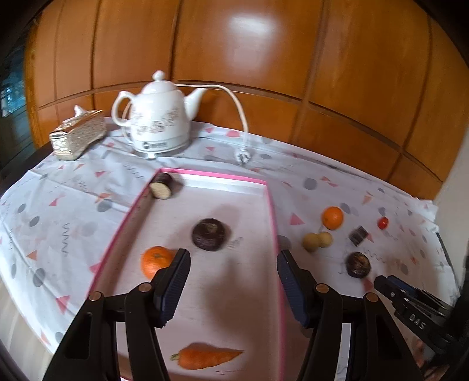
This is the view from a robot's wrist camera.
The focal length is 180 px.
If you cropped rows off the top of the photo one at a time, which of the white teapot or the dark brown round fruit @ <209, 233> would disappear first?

The white teapot

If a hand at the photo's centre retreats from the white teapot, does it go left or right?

Right

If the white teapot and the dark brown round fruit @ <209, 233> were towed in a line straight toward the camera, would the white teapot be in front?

No

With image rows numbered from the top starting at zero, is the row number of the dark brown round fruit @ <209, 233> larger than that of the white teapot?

Yes

